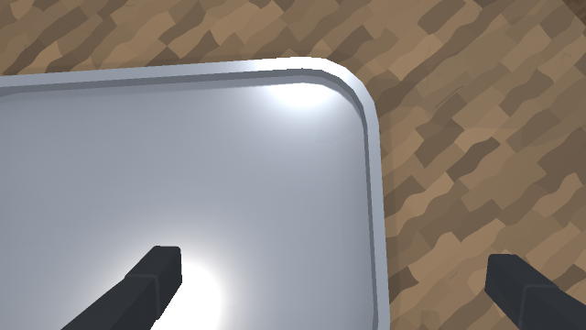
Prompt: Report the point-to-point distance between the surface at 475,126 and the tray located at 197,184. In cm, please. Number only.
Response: 16.8

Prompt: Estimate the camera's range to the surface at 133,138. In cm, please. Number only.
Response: 22.8

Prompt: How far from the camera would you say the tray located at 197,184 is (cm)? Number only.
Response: 22.6

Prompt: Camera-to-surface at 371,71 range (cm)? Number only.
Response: 22.6

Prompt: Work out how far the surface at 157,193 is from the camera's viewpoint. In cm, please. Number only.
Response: 22.7

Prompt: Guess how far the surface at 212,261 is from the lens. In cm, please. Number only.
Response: 22.4

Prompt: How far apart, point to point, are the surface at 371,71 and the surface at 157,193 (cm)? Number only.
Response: 14.7

